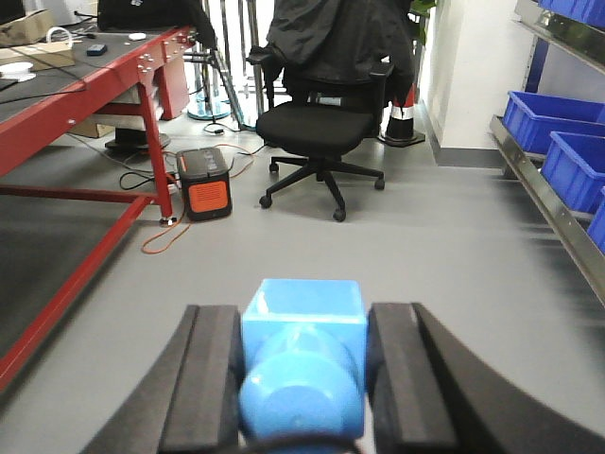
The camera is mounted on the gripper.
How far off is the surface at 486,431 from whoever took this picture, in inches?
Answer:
Roughly 2.6 in
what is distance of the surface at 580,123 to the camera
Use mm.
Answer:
Roughly 1857 mm
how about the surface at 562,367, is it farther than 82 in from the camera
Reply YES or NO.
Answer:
NO
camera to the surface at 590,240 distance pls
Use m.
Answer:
Roughly 1.401 m
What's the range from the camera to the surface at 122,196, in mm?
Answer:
Roughly 2114 mm
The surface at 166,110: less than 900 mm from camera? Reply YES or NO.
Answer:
NO
